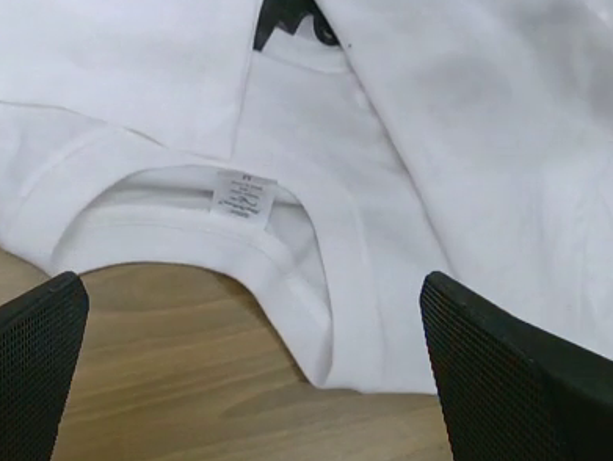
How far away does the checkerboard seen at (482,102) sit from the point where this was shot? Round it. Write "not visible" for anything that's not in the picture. not visible
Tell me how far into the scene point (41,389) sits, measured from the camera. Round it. 12 cm.
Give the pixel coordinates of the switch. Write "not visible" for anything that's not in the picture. not visible
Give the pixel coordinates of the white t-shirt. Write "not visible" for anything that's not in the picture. (162,0)
